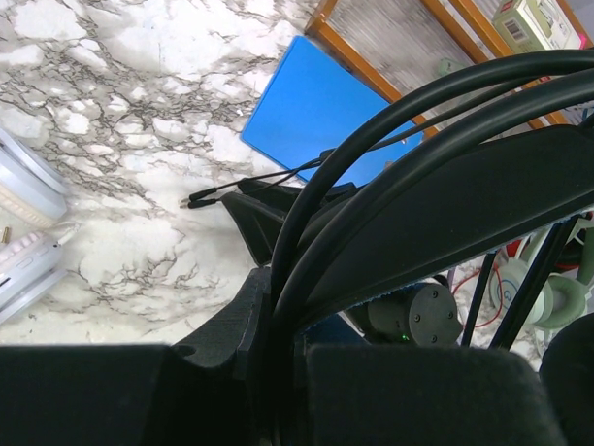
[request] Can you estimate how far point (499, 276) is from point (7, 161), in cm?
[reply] The distance is about 68 centimetres.
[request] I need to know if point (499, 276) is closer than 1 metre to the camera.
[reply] Yes.
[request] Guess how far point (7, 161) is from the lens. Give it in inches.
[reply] It's 12 inches away.
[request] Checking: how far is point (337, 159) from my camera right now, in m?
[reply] Roughly 0.11 metres from the viewpoint.
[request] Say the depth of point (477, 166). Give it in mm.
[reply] Estimated at 97 millimetres.
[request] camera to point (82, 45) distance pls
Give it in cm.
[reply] 38 centimetres from the camera.
